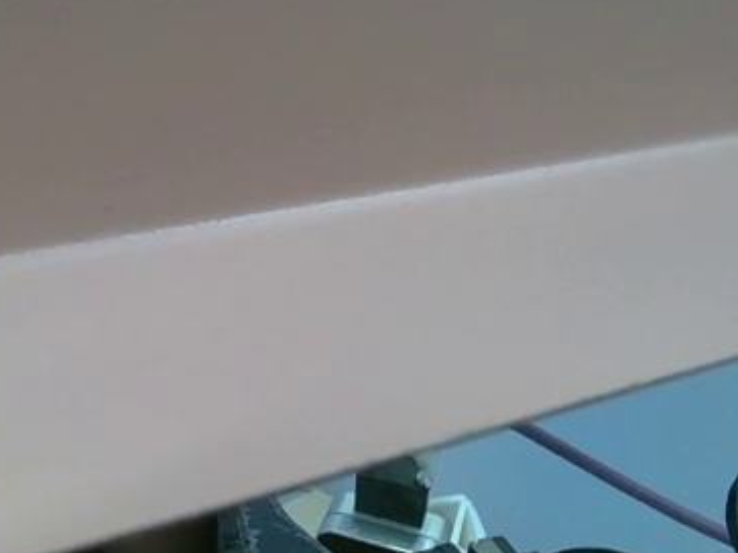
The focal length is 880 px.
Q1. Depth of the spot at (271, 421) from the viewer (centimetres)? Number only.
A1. 7.0

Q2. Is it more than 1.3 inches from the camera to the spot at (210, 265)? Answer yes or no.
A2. yes

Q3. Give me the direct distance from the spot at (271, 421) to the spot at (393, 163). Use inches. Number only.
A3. 1.4

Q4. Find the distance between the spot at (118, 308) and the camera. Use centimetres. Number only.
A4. 7.5

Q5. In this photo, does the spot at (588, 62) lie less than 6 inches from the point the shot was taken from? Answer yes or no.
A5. yes

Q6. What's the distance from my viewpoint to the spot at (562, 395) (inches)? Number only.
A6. 3.2

